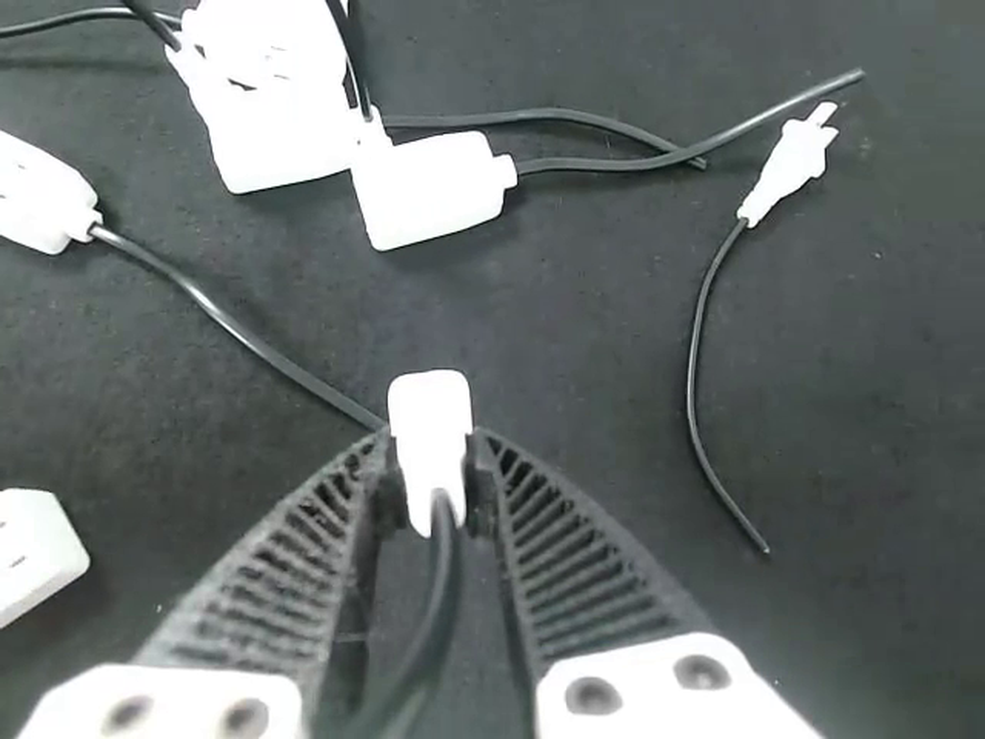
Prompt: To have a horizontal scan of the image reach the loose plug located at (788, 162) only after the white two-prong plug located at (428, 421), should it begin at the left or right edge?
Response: left

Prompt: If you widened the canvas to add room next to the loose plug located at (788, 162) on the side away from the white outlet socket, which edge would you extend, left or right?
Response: right

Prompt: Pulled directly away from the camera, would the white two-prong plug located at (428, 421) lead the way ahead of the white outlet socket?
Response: no

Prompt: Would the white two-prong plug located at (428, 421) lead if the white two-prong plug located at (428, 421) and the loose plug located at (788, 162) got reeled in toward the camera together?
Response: yes

